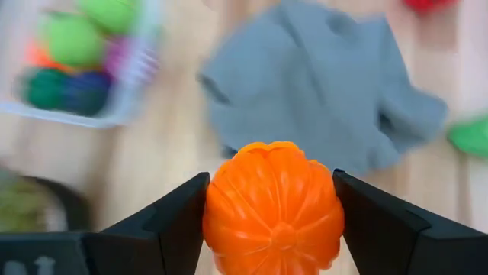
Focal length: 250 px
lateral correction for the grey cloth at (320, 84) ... Right: 5.1cm.
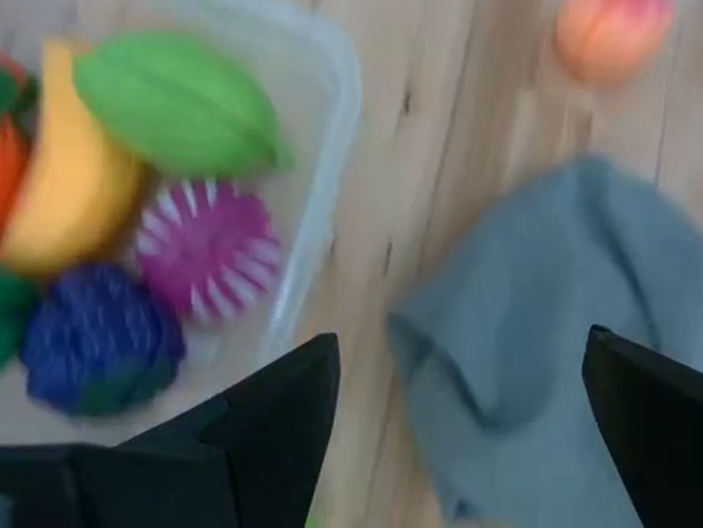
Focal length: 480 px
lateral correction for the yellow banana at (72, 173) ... Left: 13.5cm.
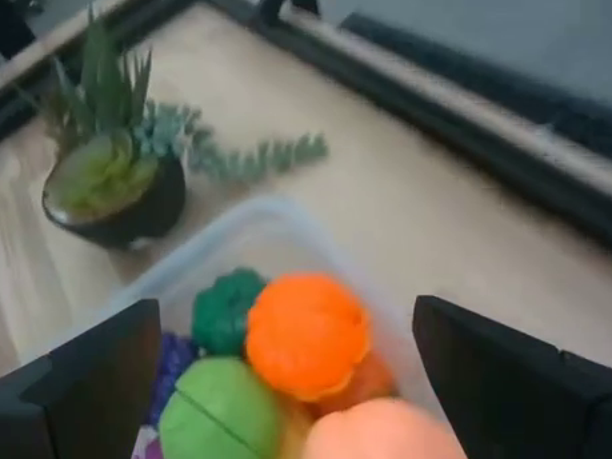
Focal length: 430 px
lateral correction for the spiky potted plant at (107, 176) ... Left: 9.7cm.
